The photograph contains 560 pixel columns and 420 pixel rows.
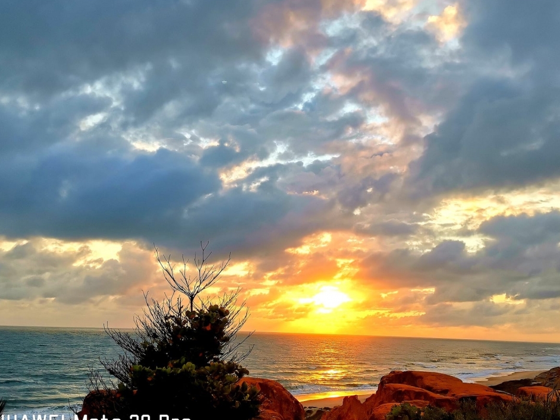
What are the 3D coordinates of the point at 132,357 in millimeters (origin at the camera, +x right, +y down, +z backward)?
(-3623, 3621, -11398)

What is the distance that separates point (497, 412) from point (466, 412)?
922 millimetres

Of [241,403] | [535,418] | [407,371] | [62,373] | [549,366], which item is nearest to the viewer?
[535,418]

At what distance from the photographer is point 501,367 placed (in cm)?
7153

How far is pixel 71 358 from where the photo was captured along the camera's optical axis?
2855 inches

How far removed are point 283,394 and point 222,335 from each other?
13.0ft

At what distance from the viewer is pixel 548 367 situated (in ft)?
224

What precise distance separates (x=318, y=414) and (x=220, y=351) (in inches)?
512

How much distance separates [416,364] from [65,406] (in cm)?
6074

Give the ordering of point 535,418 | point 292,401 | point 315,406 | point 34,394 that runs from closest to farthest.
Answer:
1. point 535,418
2. point 292,401
3. point 315,406
4. point 34,394

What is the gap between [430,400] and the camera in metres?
12.0

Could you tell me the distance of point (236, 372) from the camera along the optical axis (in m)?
9.36

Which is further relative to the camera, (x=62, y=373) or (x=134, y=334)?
(x=62, y=373)

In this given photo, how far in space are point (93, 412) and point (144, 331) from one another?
246 cm

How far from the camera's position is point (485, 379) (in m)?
47.5

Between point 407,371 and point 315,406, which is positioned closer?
point 407,371

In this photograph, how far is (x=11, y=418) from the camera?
28.4 m

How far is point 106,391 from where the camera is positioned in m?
9.86

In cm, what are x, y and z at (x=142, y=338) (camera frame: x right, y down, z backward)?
(-315, 296, -1062)

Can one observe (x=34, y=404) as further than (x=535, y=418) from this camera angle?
Yes

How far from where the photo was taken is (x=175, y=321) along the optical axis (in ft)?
33.1

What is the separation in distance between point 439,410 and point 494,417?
2604 millimetres

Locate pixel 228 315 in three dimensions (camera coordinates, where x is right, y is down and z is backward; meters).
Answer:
(-1.13, 2.32, -10.17)
